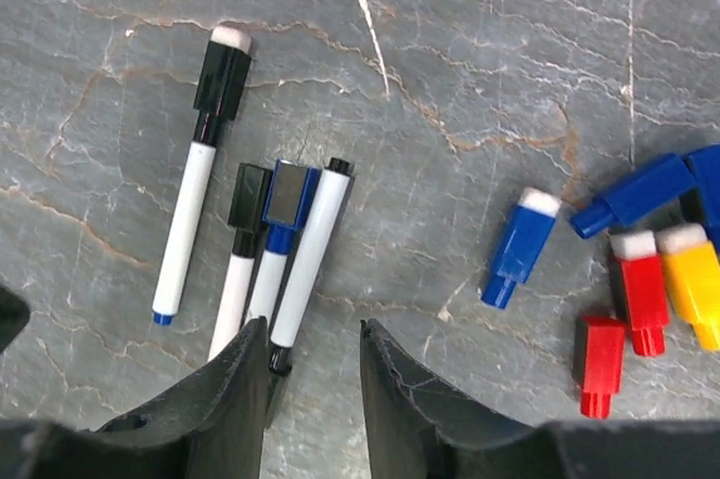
The blue cap seen at column 661, row 181 is at a depth of 14.7 centimetres.
To be level with the white barrel seen at column 333, row 187, the gripper must still advance 5.1 centimetres.
The side of the gripper that the blue cap seen at column 661, row 181 is on is the right.
Looking down the gripper's axis, the fingertips are behind the pen seen at column 226, row 62 by 8.3 centimetres.
To bring the tool in line with the pen seen at column 226, row 62, nudge it left.
The horizontal offset in the image from the tool tip to the white barrel seen at column 333, row 187 is 0.7 centimetres right.
